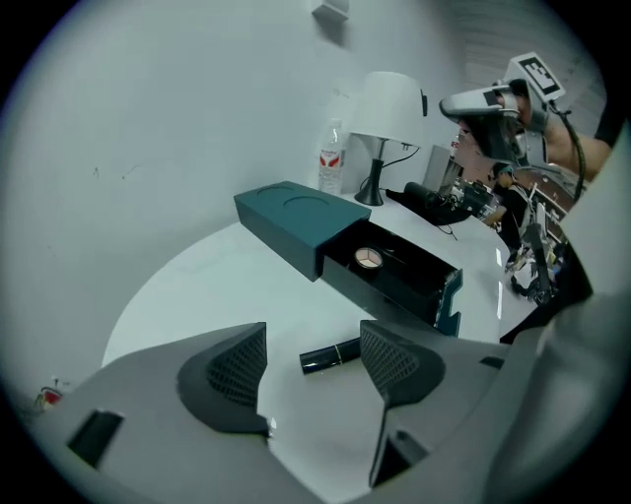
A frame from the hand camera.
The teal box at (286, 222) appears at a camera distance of 21 cm.
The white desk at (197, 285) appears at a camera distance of 20 cm.
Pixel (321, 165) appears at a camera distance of 37 cm.
